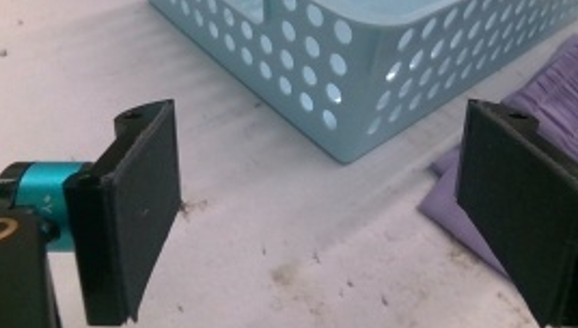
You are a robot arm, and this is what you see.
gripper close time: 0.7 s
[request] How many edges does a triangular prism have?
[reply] Nine edges
[request] Compare the depth of point (78,42) and point (374,197). Which is farther? Tell me briefly.
[reply] point (78,42)
[request] please estimate depth for the basket near (296,63)
Tell me briefly.
[reply] It's 20.9cm away.
[request] Depth comparison between point (59,238) and point (108,57): which is farther? Tell me briefly.
[reply] That would be point (108,57).
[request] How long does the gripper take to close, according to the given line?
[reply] 0.7 s
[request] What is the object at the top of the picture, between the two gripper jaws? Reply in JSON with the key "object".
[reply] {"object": "light blue plastic basket with round holes"}
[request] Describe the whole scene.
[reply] Two black gripper jaws reach in from the left and right over a whitish, marked surface. Beyond them is a light blue plastic container with rows of round holes, and some purple fabric lies on the right, partly behind a jaw.
